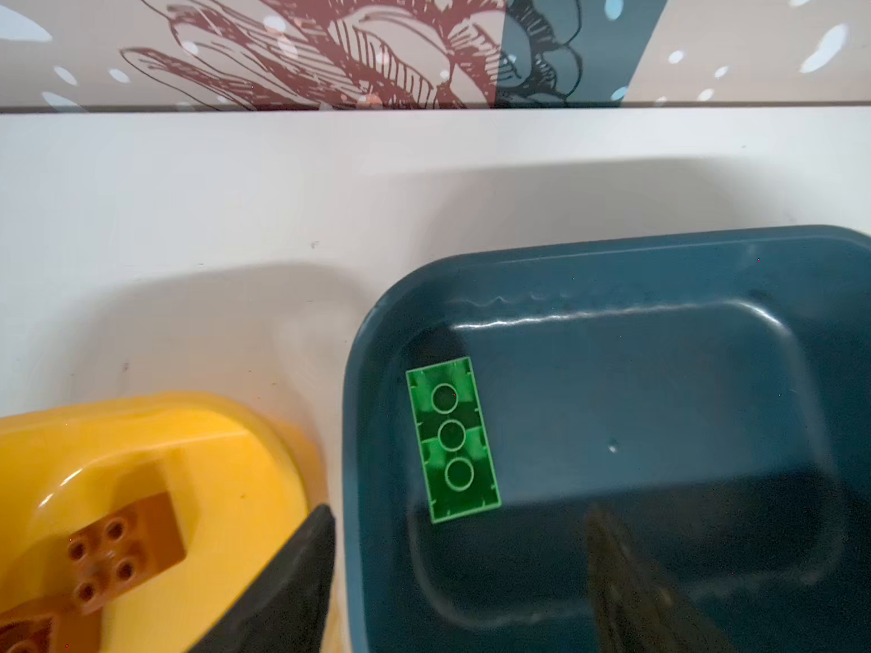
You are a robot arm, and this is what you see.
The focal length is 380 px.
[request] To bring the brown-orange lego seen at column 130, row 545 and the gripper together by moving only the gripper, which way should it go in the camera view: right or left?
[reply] left
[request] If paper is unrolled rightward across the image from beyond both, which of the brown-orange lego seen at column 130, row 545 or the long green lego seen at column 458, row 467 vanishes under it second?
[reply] the long green lego
